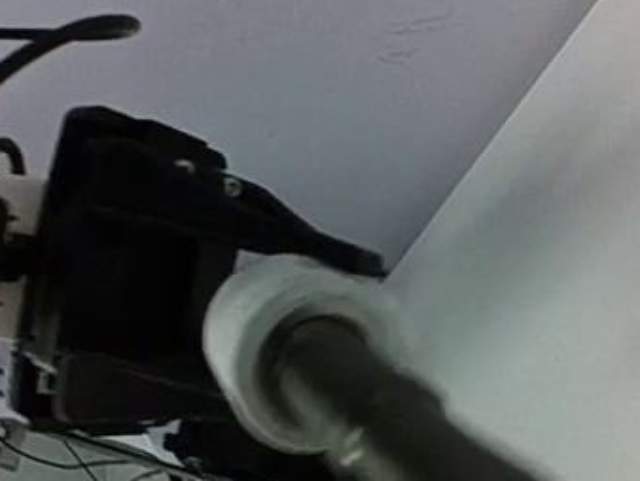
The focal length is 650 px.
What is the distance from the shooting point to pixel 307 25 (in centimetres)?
51.8

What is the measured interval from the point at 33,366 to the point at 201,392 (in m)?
0.061

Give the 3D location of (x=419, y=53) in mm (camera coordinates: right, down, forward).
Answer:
(81, -159, 534)

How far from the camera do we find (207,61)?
53.0cm

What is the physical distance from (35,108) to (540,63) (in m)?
0.445

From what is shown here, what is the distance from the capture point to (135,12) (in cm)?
50.3

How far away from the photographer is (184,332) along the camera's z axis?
0.579 ft

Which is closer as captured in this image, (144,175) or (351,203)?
(144,175)

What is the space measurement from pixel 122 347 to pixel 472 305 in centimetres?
36.1

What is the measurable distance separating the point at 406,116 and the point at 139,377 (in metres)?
0.433

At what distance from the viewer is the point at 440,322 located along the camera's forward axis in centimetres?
52.2

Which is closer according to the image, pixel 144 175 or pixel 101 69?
pixel 144 175

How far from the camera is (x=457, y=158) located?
588 millimetres

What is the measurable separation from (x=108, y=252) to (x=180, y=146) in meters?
0.051

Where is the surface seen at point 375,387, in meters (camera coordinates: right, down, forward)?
(0.009, 0.023, 0.101)

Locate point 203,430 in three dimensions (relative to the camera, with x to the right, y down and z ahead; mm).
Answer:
(-86, 135, 452)

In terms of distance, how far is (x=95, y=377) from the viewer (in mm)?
173

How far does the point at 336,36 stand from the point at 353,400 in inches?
18.31

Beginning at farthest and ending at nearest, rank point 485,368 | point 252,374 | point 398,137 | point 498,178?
point 398,137, point 498,178, point 485,368, point 252,374

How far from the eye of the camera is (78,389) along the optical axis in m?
0.172

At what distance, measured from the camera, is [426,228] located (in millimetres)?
608

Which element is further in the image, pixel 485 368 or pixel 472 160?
pixel 472 160

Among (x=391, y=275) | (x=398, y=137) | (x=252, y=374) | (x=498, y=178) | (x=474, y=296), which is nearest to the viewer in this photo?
(x=252, y=374)
